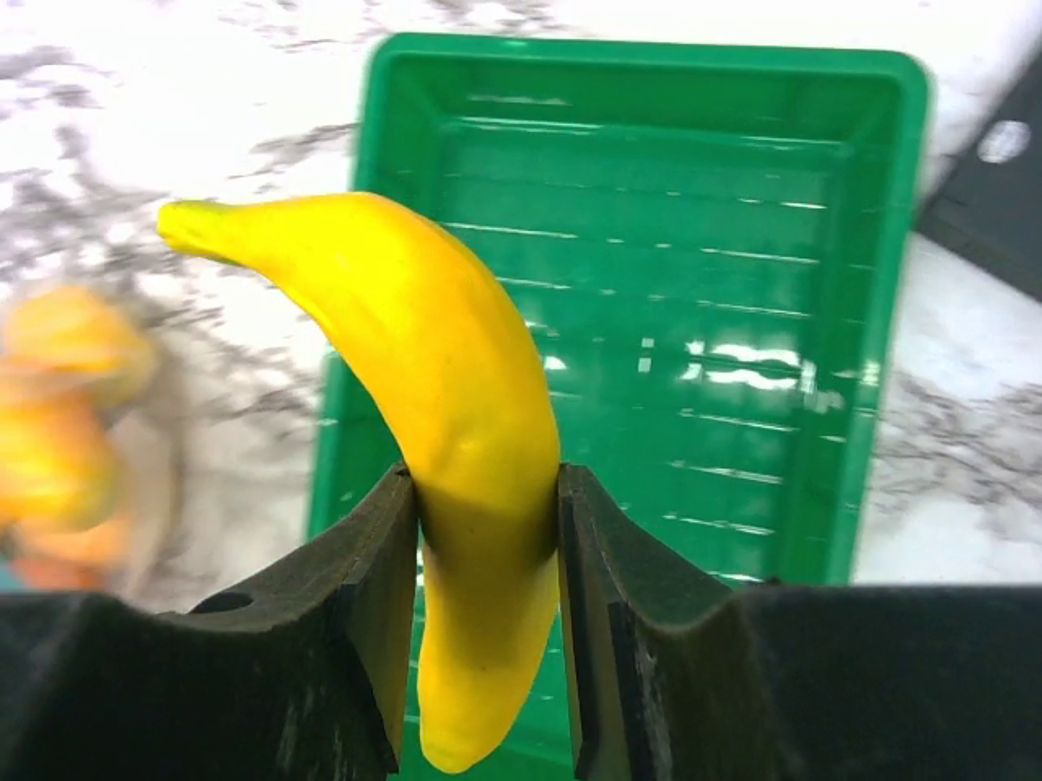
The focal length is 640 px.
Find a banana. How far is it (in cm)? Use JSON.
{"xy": [414, 313], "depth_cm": 12.0}
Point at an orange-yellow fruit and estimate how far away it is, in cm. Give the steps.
Pixel: (67, 329)
Edge pixels: (15, 303), (150, 378)
Size in the image = sqrt((150 - 15)**2 + (378 - 303)**2) = 154 px
Real size ~ 8.8 cm
Depth = focal length * real size / size in the image = 640 * 8.8 / 154 = 36.6 cm
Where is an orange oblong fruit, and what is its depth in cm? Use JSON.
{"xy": [59, 462], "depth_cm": 27.7}
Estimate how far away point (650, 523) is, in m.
0.335
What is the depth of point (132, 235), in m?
0.401
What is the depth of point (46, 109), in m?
0.413
